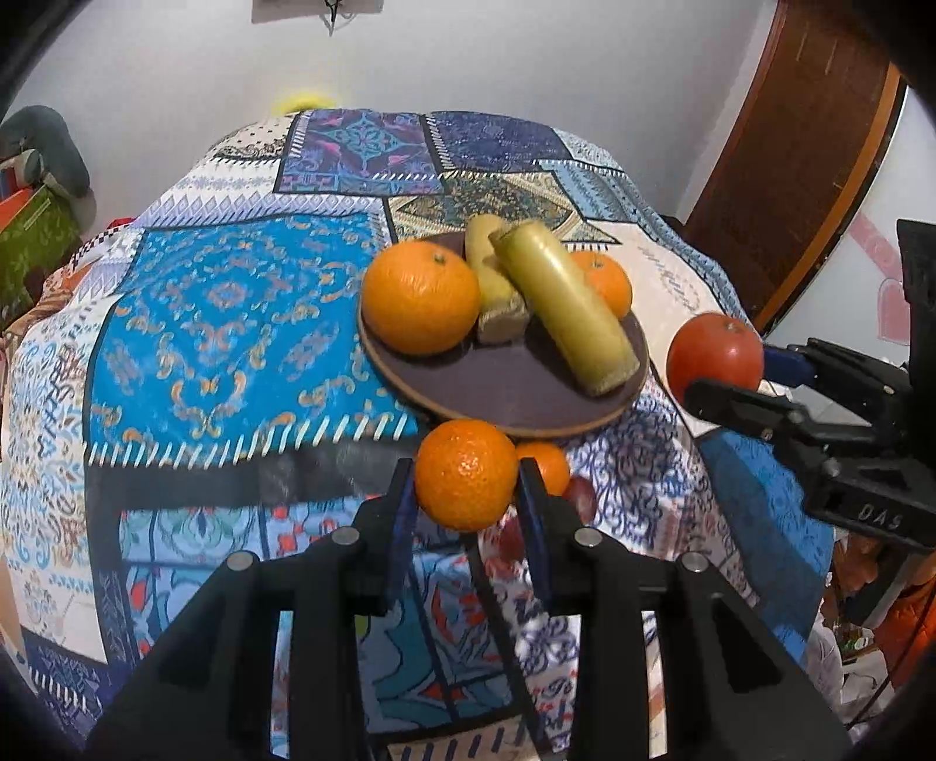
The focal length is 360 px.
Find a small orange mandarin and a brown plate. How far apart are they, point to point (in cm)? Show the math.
Small orange mandarin: at (468, 473), depth: about 10.0 cm
Brown plate: at (527, 405), depth: about 19.6 cm
Gap in the image plane: about 3.4 cm
Depth gap = 19.6 - 10.0 = 9.6 cm
Total distance = sqrt(gap in the image plane^2 + depth gap^2) = sqrt(3.4^2 + 9.6^2) = 10.2 cm
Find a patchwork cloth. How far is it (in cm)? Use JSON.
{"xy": [233, 304], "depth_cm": 20.4}
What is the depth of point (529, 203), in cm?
39.7
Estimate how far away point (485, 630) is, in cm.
12.9
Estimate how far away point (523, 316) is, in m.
0.207
